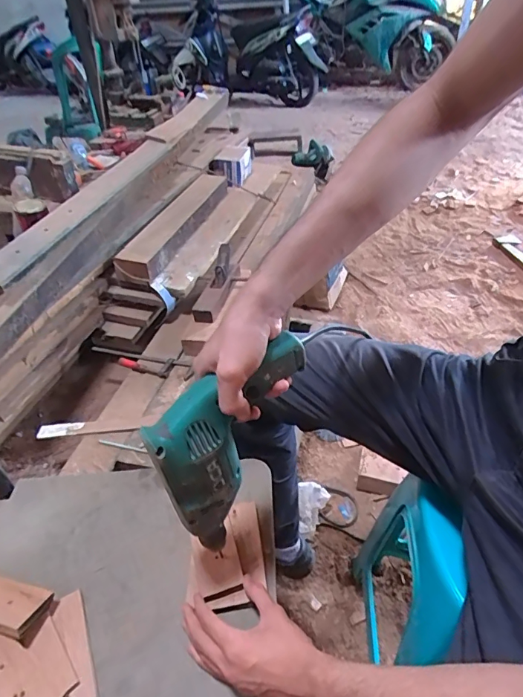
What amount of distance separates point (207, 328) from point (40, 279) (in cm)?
45.7

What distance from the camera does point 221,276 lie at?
1386 mm

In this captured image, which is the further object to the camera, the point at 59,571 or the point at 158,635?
the point at 59,571

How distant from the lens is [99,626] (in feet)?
1.667

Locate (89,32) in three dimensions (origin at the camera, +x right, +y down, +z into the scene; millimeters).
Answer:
(-757, -1391, 1905)

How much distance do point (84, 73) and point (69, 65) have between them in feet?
0.331

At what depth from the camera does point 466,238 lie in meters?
1.998

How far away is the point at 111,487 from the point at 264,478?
0.230 meters

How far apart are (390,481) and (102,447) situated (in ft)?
2.279

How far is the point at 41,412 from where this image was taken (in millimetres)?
1362

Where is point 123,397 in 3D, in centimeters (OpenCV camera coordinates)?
(-37.2, 13.1, 117.0)

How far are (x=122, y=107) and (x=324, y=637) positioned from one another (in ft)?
7.240

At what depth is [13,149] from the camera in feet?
4.901

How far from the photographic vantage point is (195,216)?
167.5cm

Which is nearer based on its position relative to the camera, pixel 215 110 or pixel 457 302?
pixel 457 302

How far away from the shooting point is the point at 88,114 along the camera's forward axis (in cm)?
233.9

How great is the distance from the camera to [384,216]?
413 mm

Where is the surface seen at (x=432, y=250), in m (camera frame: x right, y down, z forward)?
(0.774, -0.441, 1.956)

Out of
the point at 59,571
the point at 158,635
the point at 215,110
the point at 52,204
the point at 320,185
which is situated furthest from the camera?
the point at 320,185

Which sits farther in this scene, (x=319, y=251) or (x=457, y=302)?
(x=457, y=302)

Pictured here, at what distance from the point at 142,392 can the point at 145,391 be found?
0.035 ft

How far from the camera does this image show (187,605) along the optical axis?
0.501 metres

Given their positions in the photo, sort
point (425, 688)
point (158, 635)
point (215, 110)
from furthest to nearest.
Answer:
point (215, 110) > point (158, 635) > point (425, 688)
